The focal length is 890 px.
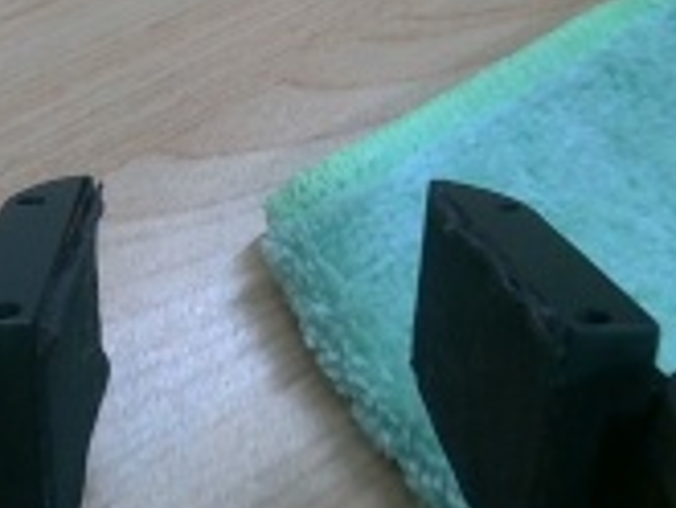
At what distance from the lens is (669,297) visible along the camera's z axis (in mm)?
157

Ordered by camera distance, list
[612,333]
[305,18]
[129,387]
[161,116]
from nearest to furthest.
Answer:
[612,333]
[129,387]
[161,116]
[305,18]

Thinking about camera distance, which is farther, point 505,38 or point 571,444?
point 505,38

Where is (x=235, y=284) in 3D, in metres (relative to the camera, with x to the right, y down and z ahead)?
(-0.017, 0.005, 0.144)

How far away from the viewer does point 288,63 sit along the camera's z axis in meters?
0.169

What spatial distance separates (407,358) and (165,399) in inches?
1.43

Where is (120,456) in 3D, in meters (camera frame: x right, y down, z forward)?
(-0.032, 0.029, 0.126)

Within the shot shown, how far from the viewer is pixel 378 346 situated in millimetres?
134

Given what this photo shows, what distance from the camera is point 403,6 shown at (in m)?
0.184

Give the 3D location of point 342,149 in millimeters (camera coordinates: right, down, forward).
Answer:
(0, -18, 153)

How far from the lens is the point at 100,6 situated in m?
0.163

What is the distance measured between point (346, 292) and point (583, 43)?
0.079 m

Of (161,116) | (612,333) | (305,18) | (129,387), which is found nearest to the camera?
(612,333)

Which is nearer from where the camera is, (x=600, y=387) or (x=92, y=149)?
(x=600, y=387)

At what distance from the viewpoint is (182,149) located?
15.3 cm

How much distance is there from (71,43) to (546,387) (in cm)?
11.3

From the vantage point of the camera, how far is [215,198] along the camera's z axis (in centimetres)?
15.0

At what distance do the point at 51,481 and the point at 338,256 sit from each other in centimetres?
6.9

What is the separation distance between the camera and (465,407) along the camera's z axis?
3.82 inches

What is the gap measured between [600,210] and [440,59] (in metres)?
0.043

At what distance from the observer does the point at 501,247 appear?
0.093m

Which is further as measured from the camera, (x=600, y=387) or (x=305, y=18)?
(x=305, y=18)

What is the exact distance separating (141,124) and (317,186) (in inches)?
1.34
